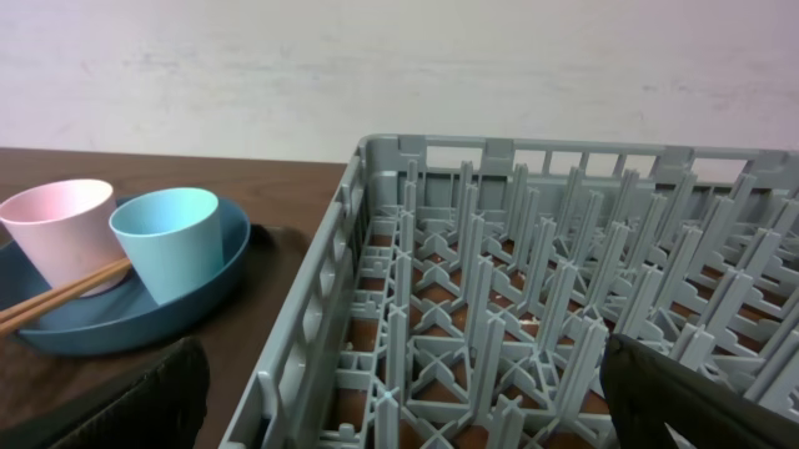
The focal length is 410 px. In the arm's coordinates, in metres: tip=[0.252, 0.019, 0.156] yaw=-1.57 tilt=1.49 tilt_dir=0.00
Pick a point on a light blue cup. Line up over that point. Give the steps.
Light blue cup: pixel (172, 243)
Going straight down, the gripper lands: below the picture
Offset right in the picture ≈ -0.160 m
Offset up in the picture ≈ 0.176 m
Picture right, in the arm's axes = (cos(yaw), sin(yaw)) = (cos(-1.57), sin(-1.57)) = (0.001, -1.000)
Picture up, in the arm's axes = (-sin(yaw), cos(yaw)) = (1.000, 0.001)
Move = offset right * picture right + offset up * picture up = -0.160 * (0.001, -1.000) + 0.176 * (1.000, 0.001) = (0.176, 0.160) m
Goal = tip + move = (0.252, 0.019) + (0.176, 0.160) = (0.428, 0.179) m
Distance to move = sqrt(0.176^2 + 0.160^2) = 0.238 m
Lined up before the move (within 0.02 m)? 0.238 >= 0.02, so no
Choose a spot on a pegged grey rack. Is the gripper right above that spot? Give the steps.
Pegged grey rack: pixel (481, 266)
Going straight down, the gripper lands: below the picture
Offset right in the picture ≈ 0.053 m
Offset up in the picture ≈ 0.152 m
Picture right, in the arm's axes = (cos(yaw), sin(yaw)) = (cos(-1.57), sin(-1.57)) = (0.001, -1.000)
Picture up, in the arm's axes = (-sin(yaw), cos(yaw)) = (1.000, 0.001)
Move = offset right * picture right + offset up * picture up = 0.053 * (0.001, -1.000) + 0.152 * (1.000, 0.001) = (0.152, -0.053) m
Goal = tip + move = (0.252, 0.019) + (0.152, -0.053) = (0.404, -0.034) m
Distance to move = sqrt(0.152^2 + (-0.053)^2) = 0.161 m
Lined up (within 0.02 m)? 0.161 >= 0.02, so no
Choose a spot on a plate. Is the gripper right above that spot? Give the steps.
Plate: pixel (131, 319)
Going straight down, the gripper lands: below the picture
Offset right in the picture ≈ -0.182 m
Offset up in the picture ≈ 0.140 m
Picture right, in the arm's axes = (cos(yaw), sin(yaw)) = (cos(-1.57), sin(-1.57)) = (0.001, -1.000)
Picture up, in the arm's axes = (-sin(yaw), cos(yaw)) = (1.000, 0.001)
Move = offset right * picture right + offset up * picture up = -0.182 * (0.001, -1.000) + 0.140 * (1.000, 0.001) = (0.140, 0.182) m
Goal = tip + move = (0.252, 0.019) + (0.140, 0.182) = (0.392, 0.201) m
Distance to move = sqrt(0.140^2 + 0.182^2) = 0.230 m
Lined up (within 0.02 m)? 0.230 >= 0.02, so no
